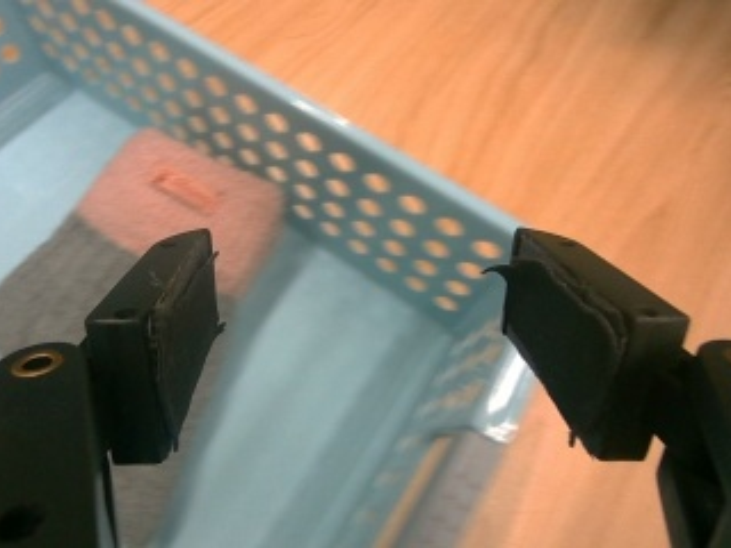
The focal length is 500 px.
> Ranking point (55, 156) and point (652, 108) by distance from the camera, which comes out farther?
Point (652, 108).
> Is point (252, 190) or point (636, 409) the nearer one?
Point (636, 409).
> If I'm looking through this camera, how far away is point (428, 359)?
About 22.5 centimeters.
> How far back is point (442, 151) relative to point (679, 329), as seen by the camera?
About 20.5 centimeters.
